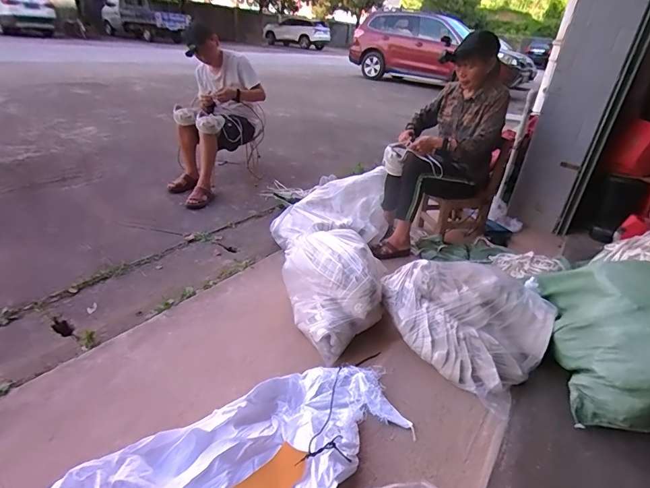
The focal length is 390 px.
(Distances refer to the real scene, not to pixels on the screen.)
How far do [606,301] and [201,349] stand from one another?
1255mm

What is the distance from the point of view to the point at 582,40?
1.915 m

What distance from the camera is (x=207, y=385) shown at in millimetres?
1168

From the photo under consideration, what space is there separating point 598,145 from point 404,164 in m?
1.103

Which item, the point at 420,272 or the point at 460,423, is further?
the point at 420,272

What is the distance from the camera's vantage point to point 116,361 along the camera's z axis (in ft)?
4.018

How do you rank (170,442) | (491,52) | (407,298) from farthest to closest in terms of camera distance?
1. (491,52)
2. (407,298)
3. (170,442)

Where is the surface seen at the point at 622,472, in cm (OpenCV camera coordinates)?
(76.5, 58.8, 99.3)

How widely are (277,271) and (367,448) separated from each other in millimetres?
945

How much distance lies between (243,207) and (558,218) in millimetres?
1907

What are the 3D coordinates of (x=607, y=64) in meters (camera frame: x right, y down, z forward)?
(1.389, -0.882, 1.897)

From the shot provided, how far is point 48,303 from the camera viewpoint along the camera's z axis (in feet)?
4.898

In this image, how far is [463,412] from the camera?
1136mm

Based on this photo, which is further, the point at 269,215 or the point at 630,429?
the point at 269,215

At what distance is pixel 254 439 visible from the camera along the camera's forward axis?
3.146 ft

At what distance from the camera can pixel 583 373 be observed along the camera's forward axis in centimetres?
112.1

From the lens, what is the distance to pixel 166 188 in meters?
2.588

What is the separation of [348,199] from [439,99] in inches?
29.03

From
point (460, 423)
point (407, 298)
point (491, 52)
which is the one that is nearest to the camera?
point (460, 423)

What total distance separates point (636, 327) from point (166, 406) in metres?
1.308

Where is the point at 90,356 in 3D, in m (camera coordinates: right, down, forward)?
(-0.751, 0.359, 1.240)

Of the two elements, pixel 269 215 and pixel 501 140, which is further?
pixel 269 215

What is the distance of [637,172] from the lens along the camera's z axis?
2249mm
